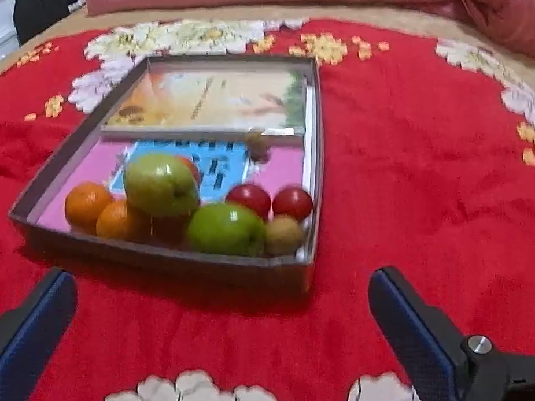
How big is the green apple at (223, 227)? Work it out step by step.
Actual size ≈ 4.5 cm
Endpoints: (188, 226), (264, 230)
Size in pixels = sqrt((264 - 188)^2 + (230 - 226)^2) = 76 px
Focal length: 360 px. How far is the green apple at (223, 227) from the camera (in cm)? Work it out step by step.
Distance from the camera = focal length * actual size / size in pixels = 360 * 4.5 / 76 = 21.3 cm
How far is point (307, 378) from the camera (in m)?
0.16
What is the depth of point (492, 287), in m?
0.17
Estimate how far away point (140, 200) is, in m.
0.21
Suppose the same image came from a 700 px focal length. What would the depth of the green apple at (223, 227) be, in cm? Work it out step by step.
Distance from the camera = focal length * actual size / size in pixels = 700 * 4.5 / 76 = 41.4 cm
